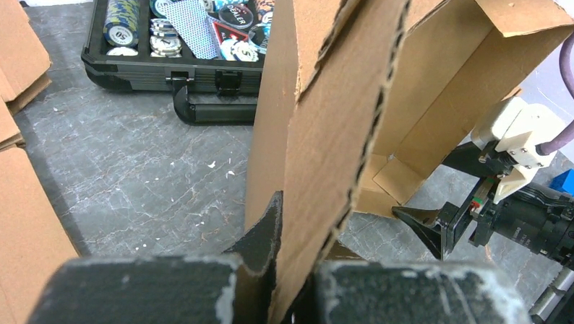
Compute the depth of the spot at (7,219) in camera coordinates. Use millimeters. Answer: The camera depth at the spot at (7,219) is 281 mm.
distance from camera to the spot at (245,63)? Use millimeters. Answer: The estimated depth of the spot at (245,63) from the camera is 413 mm.
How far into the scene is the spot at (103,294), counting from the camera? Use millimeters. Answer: From where the picture was taken, the spot at (103,294) is about 32 mm away.
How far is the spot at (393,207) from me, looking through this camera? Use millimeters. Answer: Looking through the camera, the spot at (393,207) is about 372 mm away.
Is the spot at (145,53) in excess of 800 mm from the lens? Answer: no
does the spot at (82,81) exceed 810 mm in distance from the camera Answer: no
